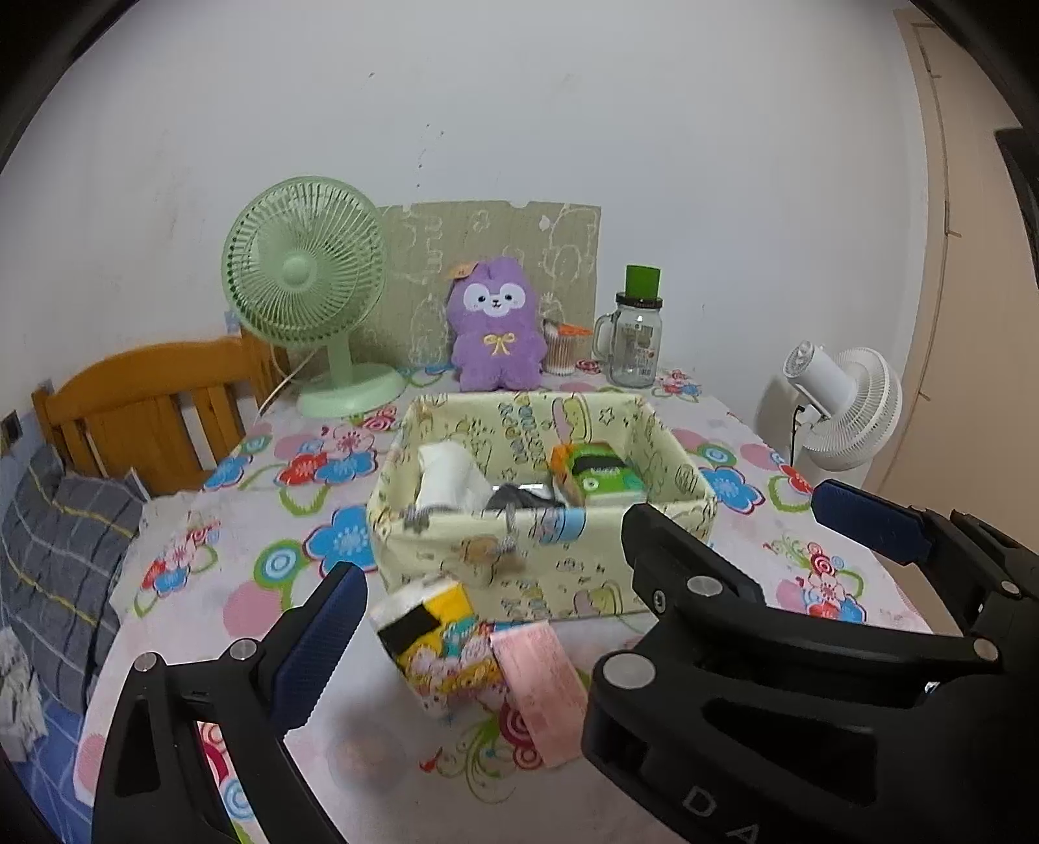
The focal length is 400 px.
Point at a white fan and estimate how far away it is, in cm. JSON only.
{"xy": [852, 388], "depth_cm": 60.0}
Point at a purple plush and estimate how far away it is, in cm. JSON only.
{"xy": [492, 309], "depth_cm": 54.8}
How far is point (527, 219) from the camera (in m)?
0.574
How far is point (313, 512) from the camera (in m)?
0.338
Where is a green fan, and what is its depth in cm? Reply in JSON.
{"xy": [304, 253], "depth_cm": 35.2}
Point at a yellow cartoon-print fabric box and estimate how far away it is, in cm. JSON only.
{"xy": [557, 561], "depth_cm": 21.5}
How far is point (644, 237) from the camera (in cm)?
61.0
